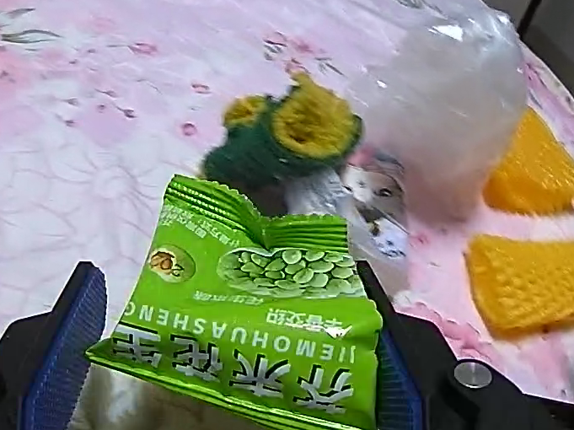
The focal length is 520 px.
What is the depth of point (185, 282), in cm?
10.0
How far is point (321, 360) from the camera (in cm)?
8.6
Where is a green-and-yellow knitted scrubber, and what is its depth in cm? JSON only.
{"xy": [304, 132], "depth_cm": 17.8}
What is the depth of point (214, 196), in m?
0.120
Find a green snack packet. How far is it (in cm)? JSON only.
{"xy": [249, 311], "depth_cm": 9.3}
